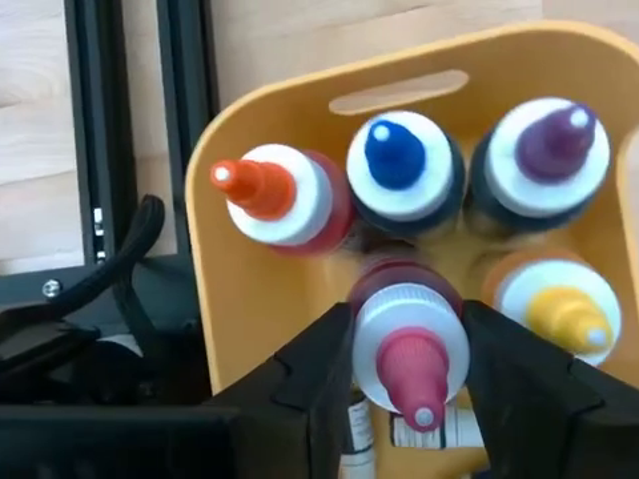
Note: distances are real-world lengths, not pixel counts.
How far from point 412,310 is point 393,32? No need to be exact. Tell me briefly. About 6 inches, straight-line.
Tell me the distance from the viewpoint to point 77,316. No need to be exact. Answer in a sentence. I'd estimate 9 inches.
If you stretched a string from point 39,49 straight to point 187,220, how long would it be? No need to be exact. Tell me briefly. 6 inches
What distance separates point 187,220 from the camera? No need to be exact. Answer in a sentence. It's 9 inches away.
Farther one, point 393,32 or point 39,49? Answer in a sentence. That would be point 39,49.
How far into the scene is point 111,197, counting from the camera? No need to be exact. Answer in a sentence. It's about 9 inches away.
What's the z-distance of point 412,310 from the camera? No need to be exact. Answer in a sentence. It's about 4 inches away.
